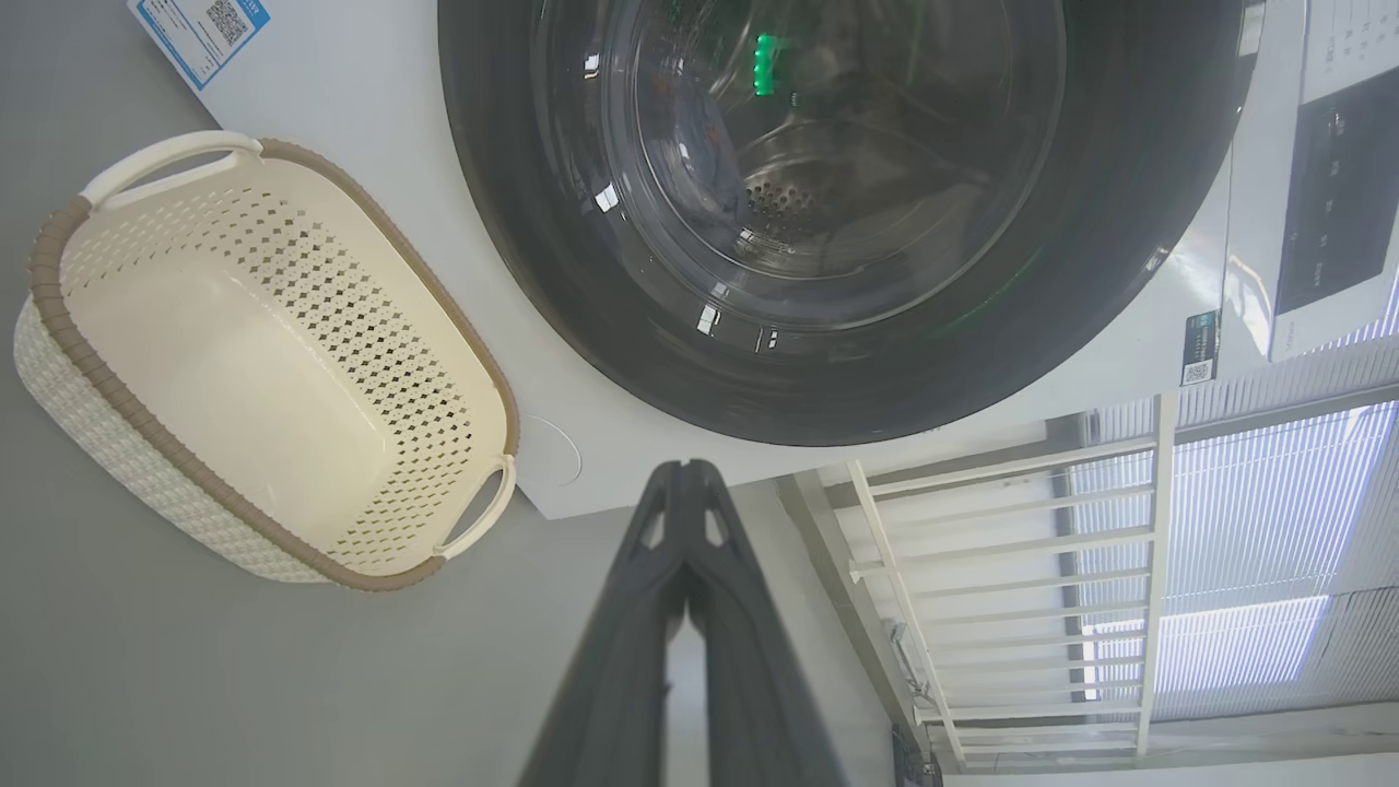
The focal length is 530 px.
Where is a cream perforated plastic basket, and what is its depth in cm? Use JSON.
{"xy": [255, 359], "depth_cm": 41.1}
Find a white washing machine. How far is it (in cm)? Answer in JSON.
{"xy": [818, 233], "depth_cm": 41.6}
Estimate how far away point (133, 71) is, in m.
0.37
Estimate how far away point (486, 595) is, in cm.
54.7
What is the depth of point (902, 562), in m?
1.67
